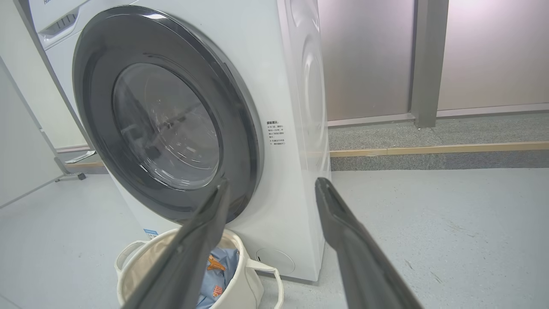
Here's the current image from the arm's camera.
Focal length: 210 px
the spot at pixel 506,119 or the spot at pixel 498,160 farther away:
The spot at pixel 506,119.
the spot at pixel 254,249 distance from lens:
586 mm.
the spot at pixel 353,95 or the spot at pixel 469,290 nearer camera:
The spot at pixel 469,290.
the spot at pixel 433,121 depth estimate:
1098 mm.
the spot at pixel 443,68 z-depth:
1041 mm.
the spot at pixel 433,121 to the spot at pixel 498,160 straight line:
327 mm.
